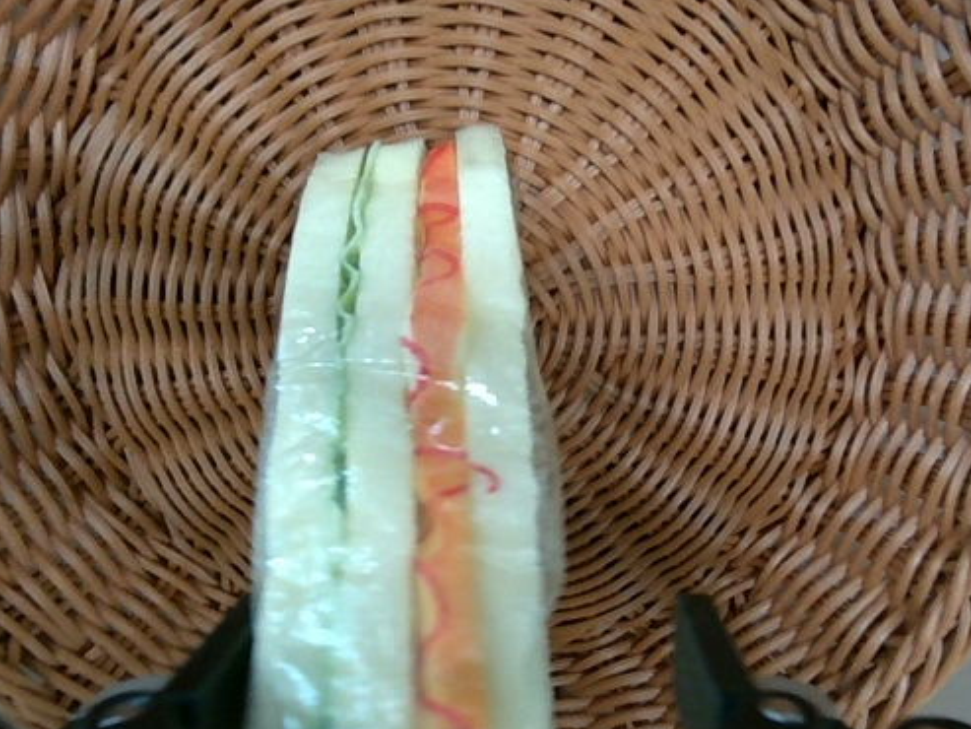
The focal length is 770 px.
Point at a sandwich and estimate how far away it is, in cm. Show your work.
Pixel: (408, 479)
Endpoints: (259, 477), (558, 481)
Span in pixels = √((558 - 259)² + (481 - 477)²) = 299 px
Actual span ≈ 5.4 cm
Distance from the camera = focal length × actual span / span in pixels = 770 × 5.4 / 299 = 13.9 cm
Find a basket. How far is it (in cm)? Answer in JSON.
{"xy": [851, 280], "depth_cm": 20.6}
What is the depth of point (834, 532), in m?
0.209
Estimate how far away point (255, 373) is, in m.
0.211
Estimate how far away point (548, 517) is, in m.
0.139
